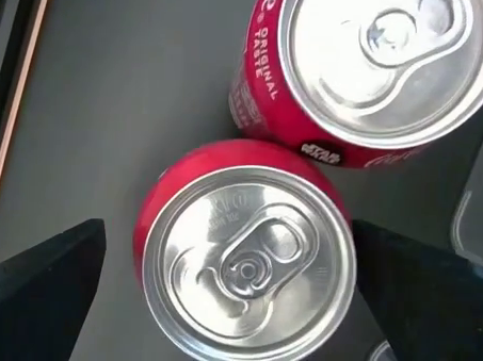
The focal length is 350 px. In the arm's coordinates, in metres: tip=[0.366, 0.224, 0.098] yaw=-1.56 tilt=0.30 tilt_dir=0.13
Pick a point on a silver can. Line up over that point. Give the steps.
Silver can: at (250, 256)
Spot straight below the gripper: (234, 233)
Gap right in the picture ≈ 0.002 m
Gap up in the picture ≈ 0.002 m
Picture right, in the arm's axes = (cos(yaw), sin(yaw)) = (cos(-1.56), sin(-1.56)) = (0.011, -1.000)
Picture up, in the arm's axes = (-sin(yaw), cos(yaw)) = (1.000, 0.011)
Move = gap right * picture right + gap up * picture up = 0.002 * (0.011, -1.000) + 0.002 * (1.000, 0.011) = (0.002, -0.002) m
New position = tip + move = (0.366, 0.224) + (0.002, -0.002) = (0.368, 0.222) m
Length of the move = sqrt(0.002^2 + (-0.002)^2) = 0.003 m
Already lined up (within 0.02 m)? 0.003 < 0.02, so yes
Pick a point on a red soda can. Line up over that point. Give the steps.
Red soda can: at (377, 52)
Spot straight below the gripper: (234, 233)
Gap right in the picture ≈ 0.029 m
Gap up in the picture ≈ 0.047 m
Picture right, in the arm's axes = (cos(yaw), sin(yaw)) = (cos(-1.56), sin(-1.56)) = (0.011, -1.000)
Picture up, in the arm's axes = (-sin(yaw), cos(yaw)) = (1.000, 0.011)
Move = gap right * picture right + gap up * picture up = 0.029 * (0.011, -1.000) + 0.047 * (1.000, 0.011) = (0.047, -0.028) m
New position = tip + move = (0.366, 0.224) + (0.047, -0.028) = (0.413, 0.196) m
Length of the move = sqrt(0.047^2 + (-0.028)^2) = 0.055 m
Already lined up (within 0.02 m)? 0.055 >= 0.02, so no
